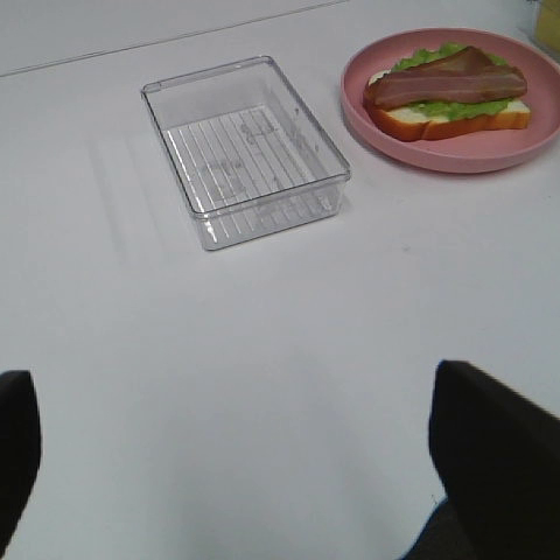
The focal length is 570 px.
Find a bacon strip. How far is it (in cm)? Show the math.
Pixel: (464, 76)
Edge pixels: (375, 82), (519, 71)
Span in the image = sqrt((519 - 375)^2 + (82 - 71)^2) = 144 px
Real span ≈ 13.4 cm
Distance = focal length * real span / span in the image = 570 * 13.4 / 144 = 53.0 cm
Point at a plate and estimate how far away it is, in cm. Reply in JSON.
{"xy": [488, 151], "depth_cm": 52.6}
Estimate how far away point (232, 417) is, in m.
0.377
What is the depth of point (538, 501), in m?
0.084
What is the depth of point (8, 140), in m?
0.584
